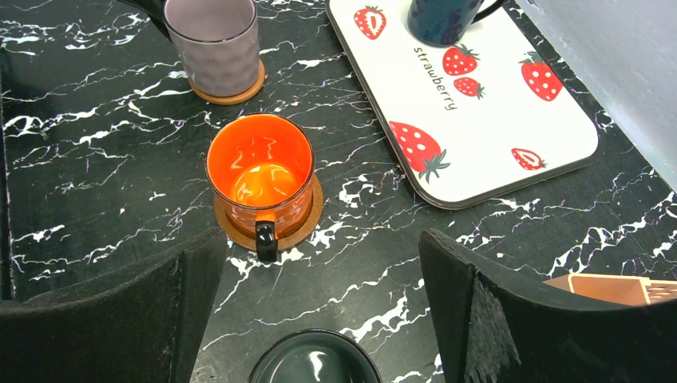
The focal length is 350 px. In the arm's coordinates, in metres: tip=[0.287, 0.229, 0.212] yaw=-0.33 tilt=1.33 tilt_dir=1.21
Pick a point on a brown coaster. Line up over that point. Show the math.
Brown coaster: pixel (240, 97)
Going straight down, the gripper lands at: (308, 306)
Offset right in the picture ≈ -0.085 m
Offset up in the picture ≈ 0.231 m
Picture right, in the arm's axes = (cos(yaw), sin(yaw)) = (cos(-0.33), sin(-0.33)) = (0.946, -0.324)
Picture up, in the arm's axes = (-sin(yaw), cos(yaw)) = (0.324, 0.946)
Move = offset right * picture right + offset up * picture up = -0.085 * (0.946, -0.324) + 0.231 * (0.324, 0.946) = (-0.006, 0.246) m
New position = tip + move = (0.287, 0.229) + (-0.006, 0.246) = (0.281, 0.475) m
Distance to move = sqrt((-0.006)^2 + 0.246^2) = 0.246 m
Lined up already (within 0.02 m)? 0.246 >= 0.02, so no
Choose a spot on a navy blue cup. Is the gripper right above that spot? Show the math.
Navy blue cup: pixel (441, 19)
Going straight down, the gripper lands at: (308, 306)
Offset right in the picture ≈ 0.157 m
Offset up in the picture ≈ 0.339 m
Picture right, in the arm's axes = (cos(yaw), sin(yaw)) = (cos(-0.33), sin(-0.33)) = (0.946, -0.324)
Picture up, in the arm's axes = (-sin(yaw), cos(yaw)) = (0.324, 0.946)
Move = offset right * picture right + offset up * picture up = 0.157 * (0.946, -0.324) + 0.339 * (0.324, 0.946) = (0.258, 0.270) m
New position = tip + move = (0.287, 0.229) + (0.258, 0.270) = (0.545, 0.499) m
Distance to move = sqrt(0.258^2 + 0.270^2) = 0.373 m
Lined up (within 0.02 m)? 0.373 >= 0.02, so no
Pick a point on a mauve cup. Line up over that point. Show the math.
Mauve cup: pixel (212, 25)
Going straight down, the gripper lands at: (308, 306)
Offset right in the picture ≈ -0.104 m
Offset up in the picture ≈ 0.254 m
Picture right, in the arm's axes = (cos(yaw), sin(yaw)) = (cos(-0.33), sin(-0.33)) = (0.946, -0.324)
Picture up, in the arm's axes = (-sin(yaw), cos(yaw)) = (0.324, 0.946)
Move = offset right * picture right + offset up * picture up = -0.104 * (0.946, -0.324) + 0.254 * (0.324, 0.946) = (-0.016, 0.274) m
New position = tip + move = (0.287, 0.229) + (-0.016, 0.274) = (0.271, 0.503) m
Distance to move = sqrt((-0.016)^2 + 0.274^2) = 0.274 m
Lined up already (within 0.02 m)? 0.274 >= 0.02, so no
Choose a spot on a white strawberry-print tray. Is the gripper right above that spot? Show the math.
White strawberry-print tray: pixel (489, 129)
Going straight down, the gripper lands at: (308, 306)
Offset right in the picture ≈ 0.217 m
Offset up in the picture ≈ 0.208 m
Picture right, in the arm's axes = (cos(yaw), sin(yaw)) = (cos(-0.33), sin(-0.33)) = (0.946, -0.324)
Picture up, in the arm's axes = (-sin(yaw), cos(yaw)) = (0.324, 0.946)
Move = offset right * picture right + offset up * picture up = 0.217 * (0.946, -0.324) + 0.208 * (0.324, 0.946) = (0.273, 0.126) m
New position = tip + move = (0.287, 0.229) + (0.273, 0.126) = (0.560, 0.355) m
Distance to move = sqrt(0.273^2 + 0.126^2) = 0.301 m
Lined up (within 0.02 m)? 0.301 >= 0.02, so no
